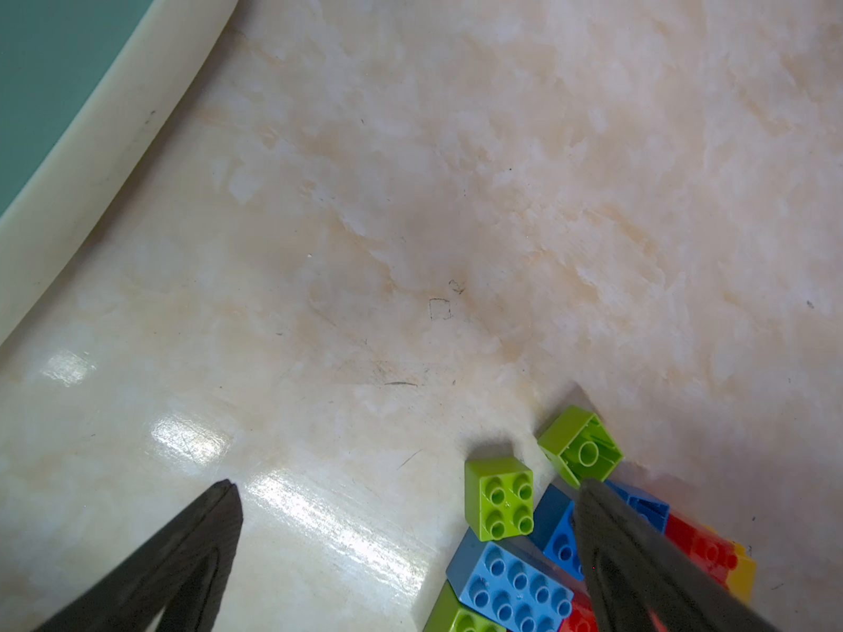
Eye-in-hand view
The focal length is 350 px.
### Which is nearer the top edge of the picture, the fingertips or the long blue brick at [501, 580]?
the fingertips

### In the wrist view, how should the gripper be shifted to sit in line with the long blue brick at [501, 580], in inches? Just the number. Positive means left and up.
[-2.0, -4.6]

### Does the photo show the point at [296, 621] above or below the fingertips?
below

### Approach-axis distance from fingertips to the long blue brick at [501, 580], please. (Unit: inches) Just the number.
1.6

